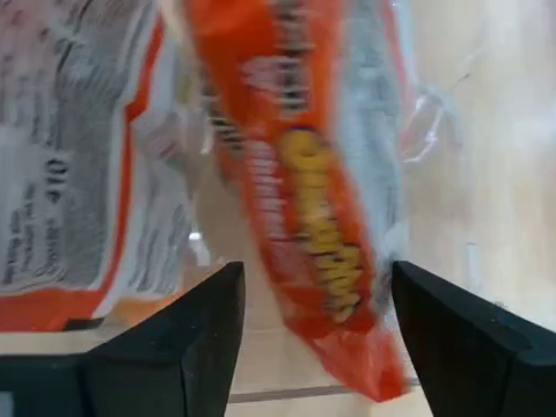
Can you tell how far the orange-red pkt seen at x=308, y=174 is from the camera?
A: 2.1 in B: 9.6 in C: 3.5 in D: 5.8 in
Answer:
C
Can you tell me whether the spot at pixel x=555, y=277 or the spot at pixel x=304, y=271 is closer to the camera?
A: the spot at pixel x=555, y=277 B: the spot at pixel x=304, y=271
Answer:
B
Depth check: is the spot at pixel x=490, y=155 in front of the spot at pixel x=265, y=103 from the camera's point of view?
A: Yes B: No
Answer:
B
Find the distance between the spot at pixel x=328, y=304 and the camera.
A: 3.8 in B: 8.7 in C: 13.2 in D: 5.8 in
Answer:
A
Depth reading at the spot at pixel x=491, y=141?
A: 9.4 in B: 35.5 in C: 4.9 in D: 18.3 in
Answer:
A
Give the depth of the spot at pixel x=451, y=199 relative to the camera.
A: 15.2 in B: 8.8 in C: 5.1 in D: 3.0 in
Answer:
B
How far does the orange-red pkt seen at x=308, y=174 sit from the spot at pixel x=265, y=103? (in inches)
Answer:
0.7 in
